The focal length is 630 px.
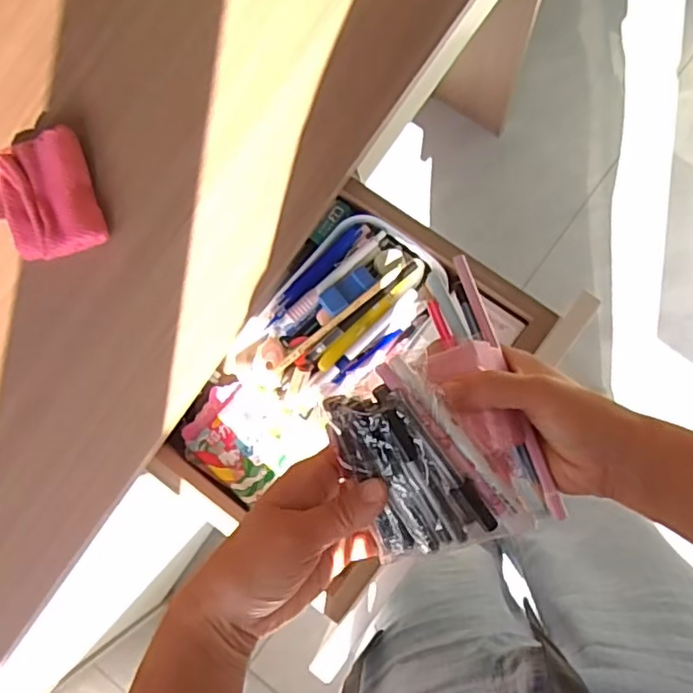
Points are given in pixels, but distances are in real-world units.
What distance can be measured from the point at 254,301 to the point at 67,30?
1.014 ft

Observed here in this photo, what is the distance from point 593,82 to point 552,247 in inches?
14.89

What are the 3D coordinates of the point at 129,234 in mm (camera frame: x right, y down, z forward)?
(-195, -101, 564)

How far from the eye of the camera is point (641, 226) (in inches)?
51.17

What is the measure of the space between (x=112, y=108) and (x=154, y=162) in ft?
0.217

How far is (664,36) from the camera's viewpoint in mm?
1340

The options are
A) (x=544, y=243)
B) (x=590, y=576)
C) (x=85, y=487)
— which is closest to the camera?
(x=85, y=487)

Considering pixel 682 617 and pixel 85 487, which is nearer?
pixel 682 617

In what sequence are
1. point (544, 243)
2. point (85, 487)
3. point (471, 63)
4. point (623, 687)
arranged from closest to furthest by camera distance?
point (623, 687) → point (85, 487) → point (471, 63) → point (544, 243)

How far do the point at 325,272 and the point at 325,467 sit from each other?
29.9 centimetres

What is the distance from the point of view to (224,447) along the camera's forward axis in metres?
0.645

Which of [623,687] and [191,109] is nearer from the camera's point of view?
[623,687]

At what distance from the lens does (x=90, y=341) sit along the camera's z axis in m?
0.557

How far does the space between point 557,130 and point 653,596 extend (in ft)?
3.507

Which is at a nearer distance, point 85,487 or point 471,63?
point 85,487

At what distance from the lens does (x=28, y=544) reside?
1.794 ft

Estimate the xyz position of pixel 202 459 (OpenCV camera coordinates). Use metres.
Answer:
(-0.147, 0.116, 0.640)

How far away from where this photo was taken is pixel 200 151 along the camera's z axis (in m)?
0.565

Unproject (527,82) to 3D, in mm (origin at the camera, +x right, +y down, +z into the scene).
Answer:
(396, -576, 1372)

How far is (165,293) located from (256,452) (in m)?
0.193

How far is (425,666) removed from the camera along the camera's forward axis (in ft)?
1.564

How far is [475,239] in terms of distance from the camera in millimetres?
1356

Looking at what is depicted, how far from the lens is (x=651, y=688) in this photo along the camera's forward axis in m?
0.389
